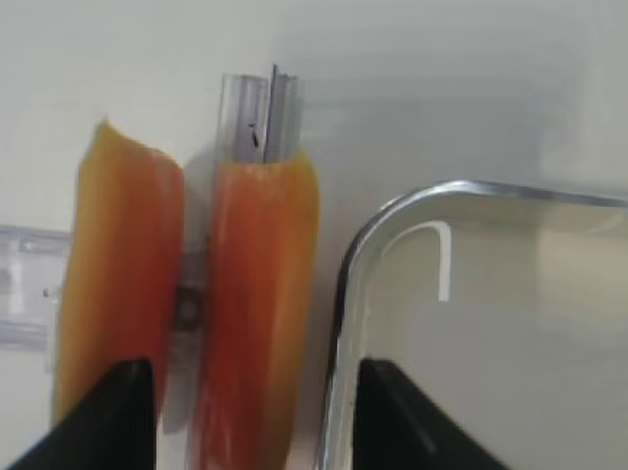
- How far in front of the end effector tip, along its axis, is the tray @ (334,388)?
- 0.065 m
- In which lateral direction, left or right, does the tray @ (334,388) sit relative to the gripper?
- right
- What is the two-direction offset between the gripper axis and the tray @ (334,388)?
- right by 0.024 m, down by 0.045 m
